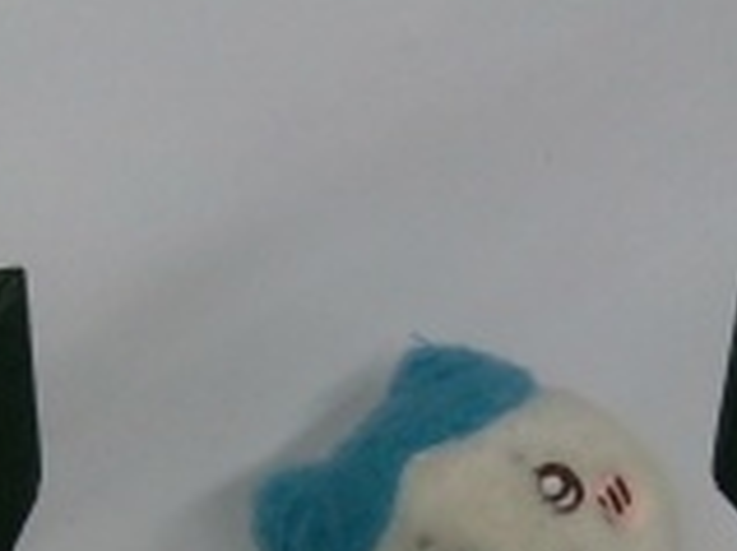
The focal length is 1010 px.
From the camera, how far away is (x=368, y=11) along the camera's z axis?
0.776 feet

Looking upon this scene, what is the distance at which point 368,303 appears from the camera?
19.5 cm

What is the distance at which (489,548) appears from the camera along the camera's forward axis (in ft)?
0.45

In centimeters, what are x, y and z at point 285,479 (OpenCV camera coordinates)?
(-1.3, 3.1, 14.9)

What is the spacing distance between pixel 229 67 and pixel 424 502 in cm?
11.8

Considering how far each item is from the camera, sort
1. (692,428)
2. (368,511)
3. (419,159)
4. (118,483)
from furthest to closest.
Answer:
(419,159), (692,428), (118,483), (368,511)

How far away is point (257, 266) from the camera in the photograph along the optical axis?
0.20 m

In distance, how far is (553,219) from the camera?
0.698 feet

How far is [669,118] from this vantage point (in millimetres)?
233

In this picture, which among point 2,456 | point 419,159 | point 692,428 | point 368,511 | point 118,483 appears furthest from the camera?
point 419,159

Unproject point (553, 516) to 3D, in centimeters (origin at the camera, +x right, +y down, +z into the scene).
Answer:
(2.6, 3.4, 14.2)

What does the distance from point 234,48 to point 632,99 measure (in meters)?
0.09

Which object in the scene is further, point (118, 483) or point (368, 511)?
point (118, 483)

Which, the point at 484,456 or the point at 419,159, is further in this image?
the point at 419,159

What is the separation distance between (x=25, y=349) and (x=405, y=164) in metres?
0.13

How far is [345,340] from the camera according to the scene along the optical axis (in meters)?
0.19

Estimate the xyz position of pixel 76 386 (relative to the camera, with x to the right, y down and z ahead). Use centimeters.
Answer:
(-5.2, 2.0, 17.7)

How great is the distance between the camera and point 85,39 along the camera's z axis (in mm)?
219

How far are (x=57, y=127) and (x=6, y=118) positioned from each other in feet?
0.04

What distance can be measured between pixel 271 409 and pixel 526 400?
0.05m

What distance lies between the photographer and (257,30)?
0.23 meters

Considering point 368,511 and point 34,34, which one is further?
point 34,34

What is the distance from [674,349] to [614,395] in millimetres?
18
